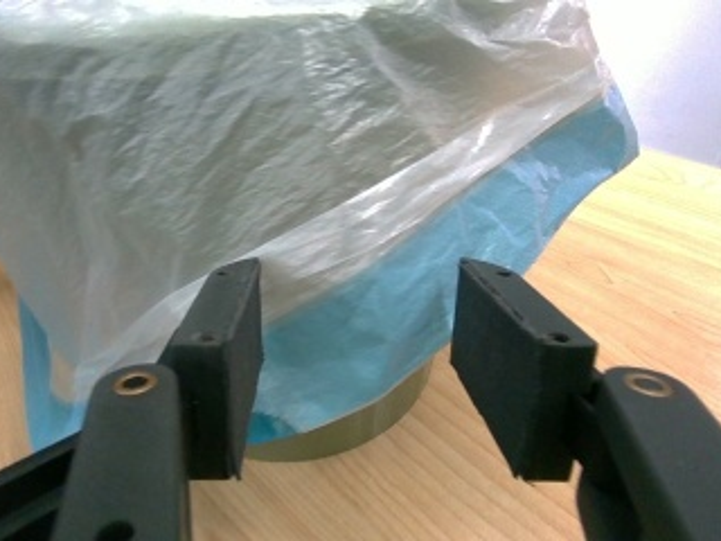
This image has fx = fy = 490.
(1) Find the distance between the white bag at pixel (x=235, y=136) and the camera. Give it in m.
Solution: 0.130 m
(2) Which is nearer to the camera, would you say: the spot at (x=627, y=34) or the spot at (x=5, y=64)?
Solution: the spot at (x=5, y=64)
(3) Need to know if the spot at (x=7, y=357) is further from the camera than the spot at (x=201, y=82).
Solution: yes
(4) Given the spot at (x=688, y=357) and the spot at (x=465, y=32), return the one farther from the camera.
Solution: the spot at (x=688, y=357)
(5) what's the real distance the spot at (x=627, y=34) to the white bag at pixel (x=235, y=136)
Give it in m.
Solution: 1.819 m
